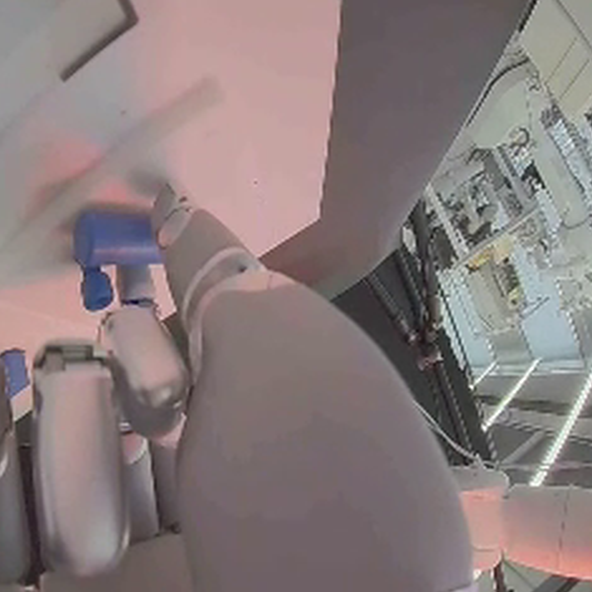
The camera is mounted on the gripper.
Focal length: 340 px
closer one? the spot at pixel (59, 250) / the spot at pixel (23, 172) the spot at pixel (23, 172)
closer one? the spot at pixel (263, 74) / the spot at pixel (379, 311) the spot at pixel (263, 74)
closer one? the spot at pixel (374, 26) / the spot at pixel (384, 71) the spot at pixel (374, 26)
